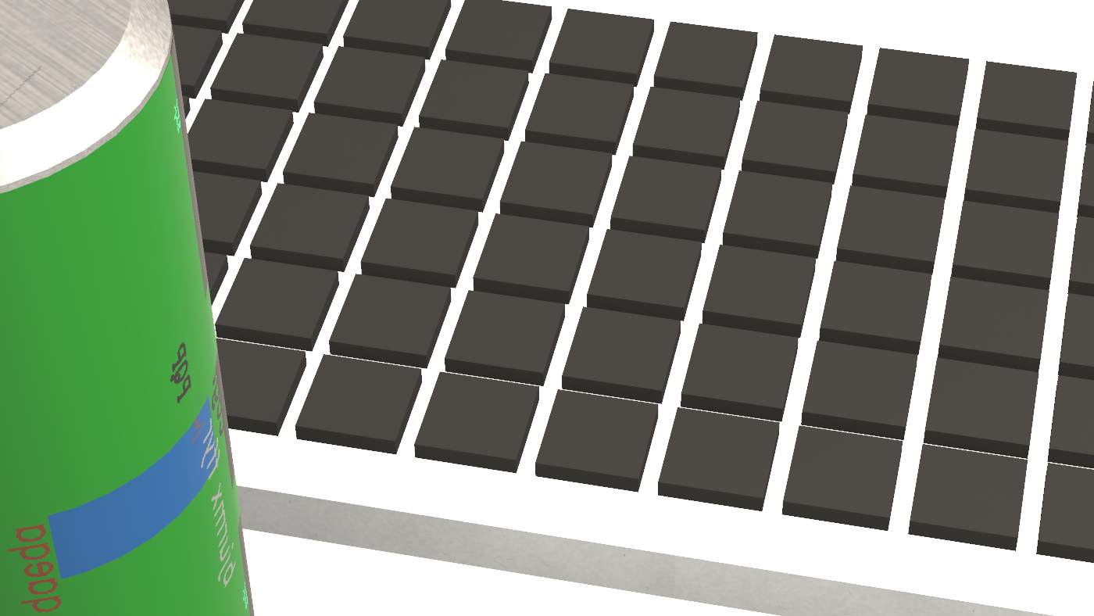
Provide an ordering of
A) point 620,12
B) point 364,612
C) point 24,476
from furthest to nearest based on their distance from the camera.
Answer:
point 620,12 > point 364,612 > point 24,476

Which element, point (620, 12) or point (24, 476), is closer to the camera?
point (24, 476)

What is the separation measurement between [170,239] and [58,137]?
27 millimetres

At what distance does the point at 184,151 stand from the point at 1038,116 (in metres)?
0.200

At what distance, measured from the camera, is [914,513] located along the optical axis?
39.9 centimetres

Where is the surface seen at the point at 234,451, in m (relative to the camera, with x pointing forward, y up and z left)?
(0.414, -0.022, 0.048)

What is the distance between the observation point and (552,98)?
47.0cm

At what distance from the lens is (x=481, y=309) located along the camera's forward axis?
1.417 ft

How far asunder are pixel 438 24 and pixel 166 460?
177 millimetres

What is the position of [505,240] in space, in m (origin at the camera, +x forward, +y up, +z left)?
(0.444, 0.011, 0.007)

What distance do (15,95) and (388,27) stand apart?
0.201 meters

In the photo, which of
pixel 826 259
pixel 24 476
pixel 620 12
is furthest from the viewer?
pixel 620 12

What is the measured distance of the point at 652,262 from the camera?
43.9 centimetres

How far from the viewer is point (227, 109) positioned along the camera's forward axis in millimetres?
469

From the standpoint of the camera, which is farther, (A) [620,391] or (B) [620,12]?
(B) [620,12]

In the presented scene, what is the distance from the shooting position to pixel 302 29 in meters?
0.485

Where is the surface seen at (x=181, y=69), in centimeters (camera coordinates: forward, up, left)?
(47.7, 4.2, 6.5)

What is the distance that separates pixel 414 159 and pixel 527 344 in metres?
0.049

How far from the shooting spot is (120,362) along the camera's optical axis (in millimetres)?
310

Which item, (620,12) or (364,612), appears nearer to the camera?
(364,612)

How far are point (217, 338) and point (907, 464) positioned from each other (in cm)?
11.1

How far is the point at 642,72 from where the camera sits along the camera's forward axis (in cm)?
48.0

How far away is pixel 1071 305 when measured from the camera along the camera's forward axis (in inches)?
16.96
